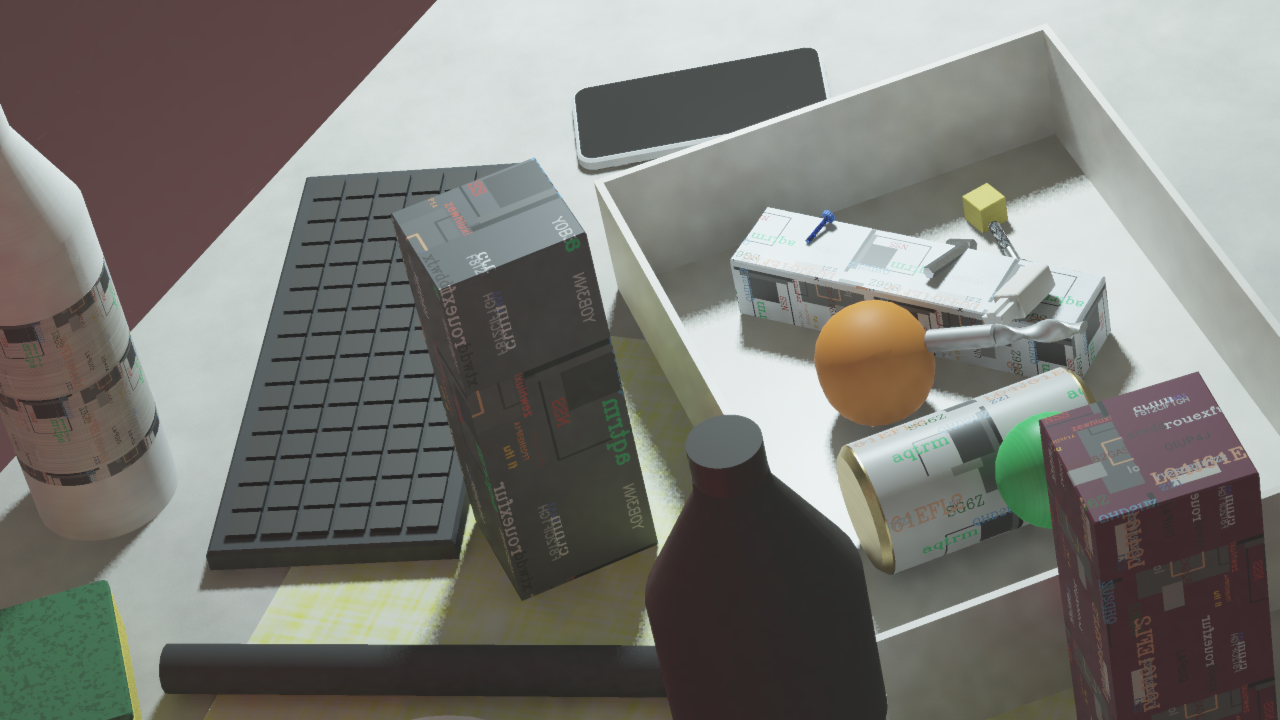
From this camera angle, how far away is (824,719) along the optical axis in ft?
4.69

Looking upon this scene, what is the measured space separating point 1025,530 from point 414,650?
302 millimetres

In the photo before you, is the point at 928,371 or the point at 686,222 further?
the point at 686,222

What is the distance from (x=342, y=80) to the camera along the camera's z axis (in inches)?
131.80

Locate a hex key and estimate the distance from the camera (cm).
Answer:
(949,256), 184.7 cm

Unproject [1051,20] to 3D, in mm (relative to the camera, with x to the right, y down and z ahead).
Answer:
(235, -194, 2056)

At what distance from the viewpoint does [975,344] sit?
1.78 metres

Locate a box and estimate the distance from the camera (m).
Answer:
(527, 376), 1.694 m

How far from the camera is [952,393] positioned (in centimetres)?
183.4

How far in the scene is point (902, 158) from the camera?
195.0cm

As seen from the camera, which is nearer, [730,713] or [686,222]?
[730,713]

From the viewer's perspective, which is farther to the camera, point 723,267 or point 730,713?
point 723,267

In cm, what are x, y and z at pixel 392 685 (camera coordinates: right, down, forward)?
(-11.9, 15.6, 172.9)

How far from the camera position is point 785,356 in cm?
187.6

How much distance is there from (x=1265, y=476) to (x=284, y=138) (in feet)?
5.54

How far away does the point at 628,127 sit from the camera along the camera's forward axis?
6.676 ft

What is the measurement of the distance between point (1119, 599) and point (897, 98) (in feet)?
1.61

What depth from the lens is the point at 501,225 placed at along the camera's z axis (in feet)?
5.48

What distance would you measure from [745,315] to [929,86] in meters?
0.16
